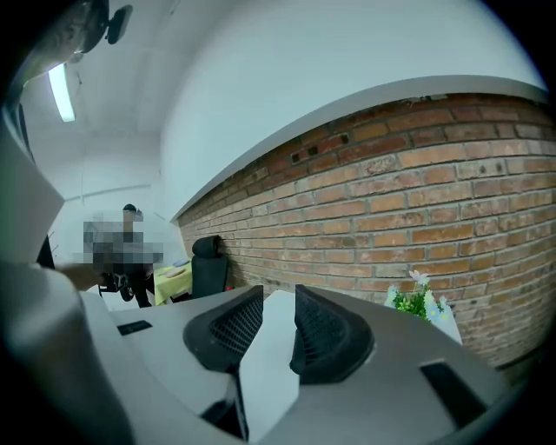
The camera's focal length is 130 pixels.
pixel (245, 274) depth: 89 centimeters
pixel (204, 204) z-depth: 109 centimeters
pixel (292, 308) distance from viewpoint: 53 centimeters
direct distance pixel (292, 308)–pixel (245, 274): 47 centimeters
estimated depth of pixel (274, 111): 35 centimeters
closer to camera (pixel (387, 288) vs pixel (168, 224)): pixel (387, 288)
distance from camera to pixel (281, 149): 52 centimeters
